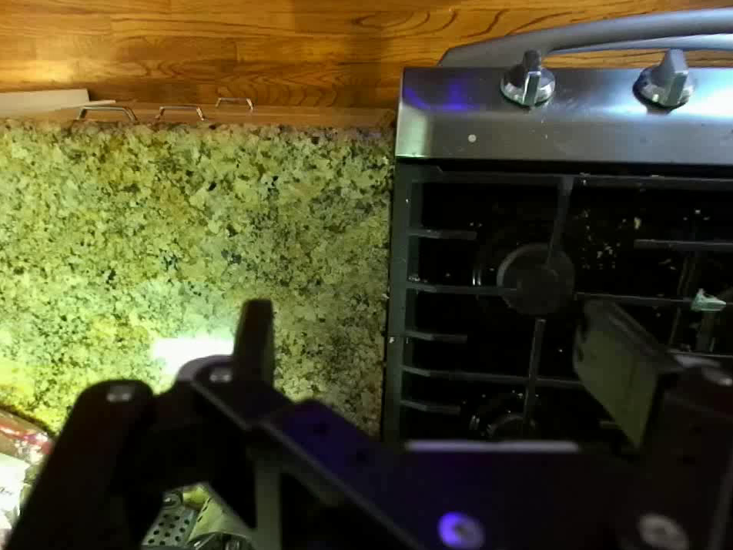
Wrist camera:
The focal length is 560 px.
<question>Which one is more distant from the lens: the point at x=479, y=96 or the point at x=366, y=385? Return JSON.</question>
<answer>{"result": "point at x=366, y=385"}</answer>
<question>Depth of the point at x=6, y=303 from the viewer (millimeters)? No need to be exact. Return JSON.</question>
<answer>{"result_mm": 691}</answer>
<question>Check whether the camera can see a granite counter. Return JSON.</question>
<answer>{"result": true}</answer>
